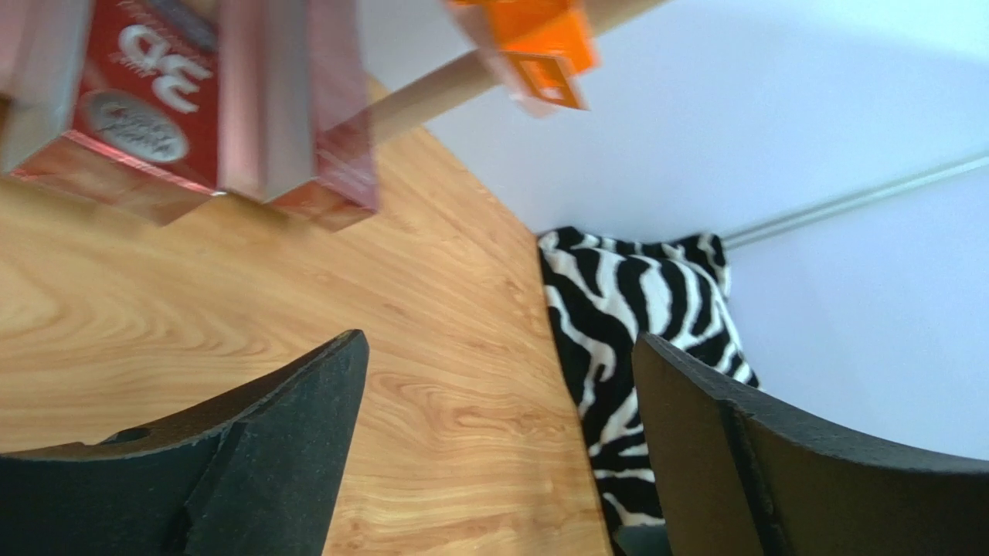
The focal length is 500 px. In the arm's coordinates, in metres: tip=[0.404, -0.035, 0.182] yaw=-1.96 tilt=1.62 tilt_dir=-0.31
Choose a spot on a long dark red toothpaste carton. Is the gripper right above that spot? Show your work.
Long dark red toothpaste carton: pixel (111, 141)
Going straight down, the gripper lands at: (142, 471)
Offset right in the picture ≈ -0.096 m
Offset up in the picture ≈ 0.066 m
Picture right, in the arm's axes = (cos(yaw), sin(yaw)) = (cos(-1.96), sin(-1.96)) = (-0.379, -0.925)
Picture up, in the arm's axes = (-sin(yaw), cos(yaw)) = (0.925, -0.379)
Move = offset right × picture right + offset up × picture up = -0.096 × (-0.379, -0.925) + 0.066 × (0.925, -0.379) = (0.097, 0.064) m
Goal = tip + move = (0.404, -0.035) + (0.097, 0.064) = (0.501, 0.029) m
Distance to move = √(0.097² + 0.064²) = 0.116 m
Lined up (within 0.02 m)? 0.116 ≥ 0.02, so no
